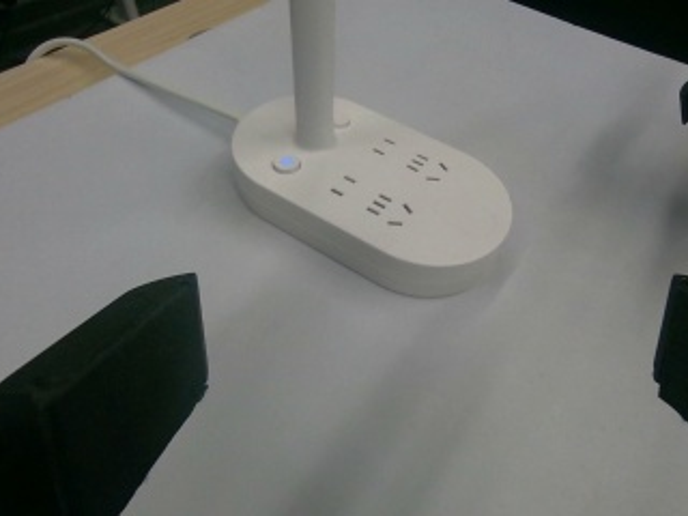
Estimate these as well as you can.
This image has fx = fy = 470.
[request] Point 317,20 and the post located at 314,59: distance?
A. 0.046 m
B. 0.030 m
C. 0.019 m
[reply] C
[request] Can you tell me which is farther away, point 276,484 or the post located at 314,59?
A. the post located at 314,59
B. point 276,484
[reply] A
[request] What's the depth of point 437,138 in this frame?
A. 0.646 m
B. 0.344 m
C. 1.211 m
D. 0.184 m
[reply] B
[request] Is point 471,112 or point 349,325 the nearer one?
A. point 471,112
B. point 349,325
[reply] B
